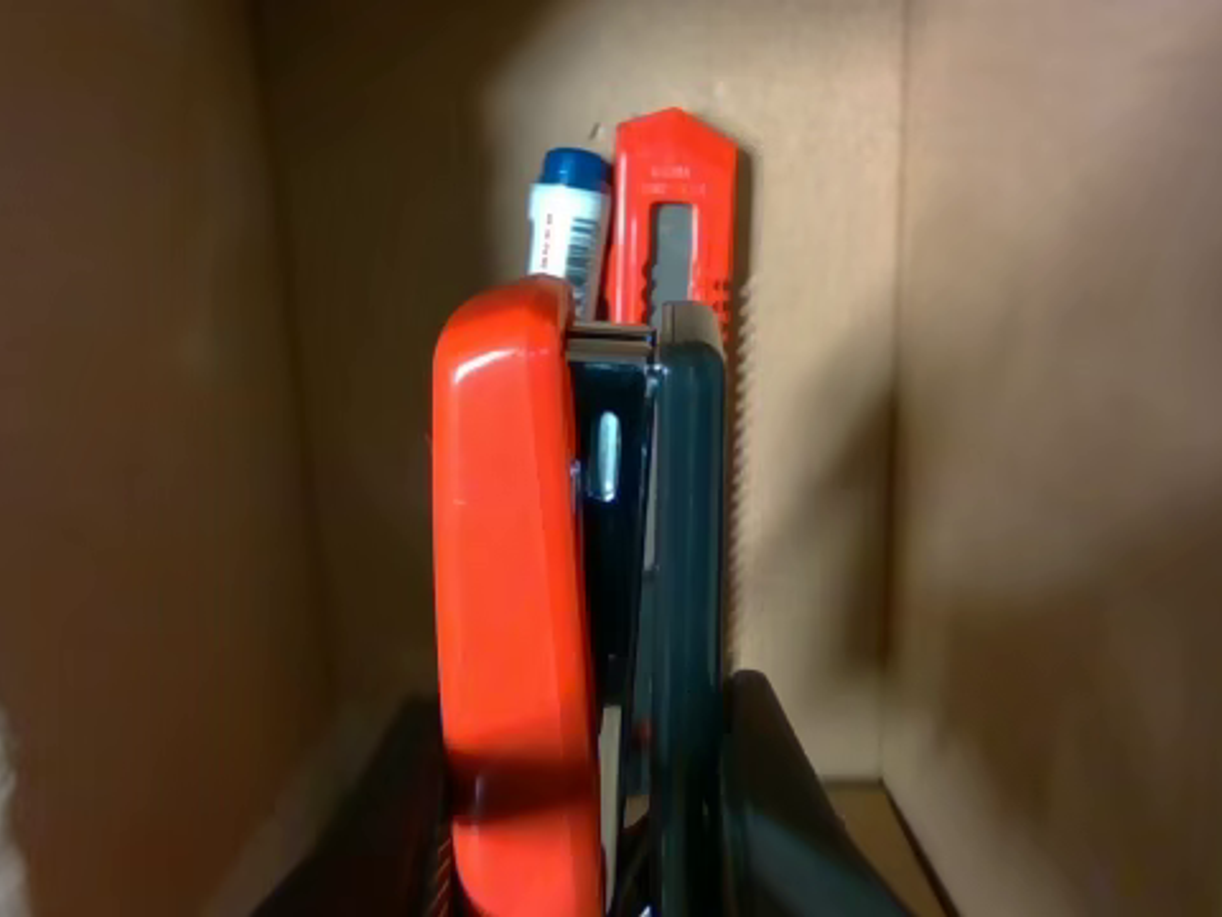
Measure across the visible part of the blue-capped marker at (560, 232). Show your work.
Actual size ≈ 1.5 cm
Endpoints: (532, 231), (608, 234)
Apparent size = sqrt((608 - 532)^2 + (234 - 231)^2) = 76 px
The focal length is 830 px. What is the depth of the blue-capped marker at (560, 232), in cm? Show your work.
Distance = focal length * actual size / apparent size = 830 * 1.5 / 76 = 16.4 cm
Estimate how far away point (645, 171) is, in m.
0.163
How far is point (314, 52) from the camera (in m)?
0.163
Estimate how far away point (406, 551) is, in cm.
18.5
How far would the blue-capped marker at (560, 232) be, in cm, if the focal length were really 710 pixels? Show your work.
Distance = focal length * actual size / apparent size = 710 * 1.5 / 76 = 14.0 cm
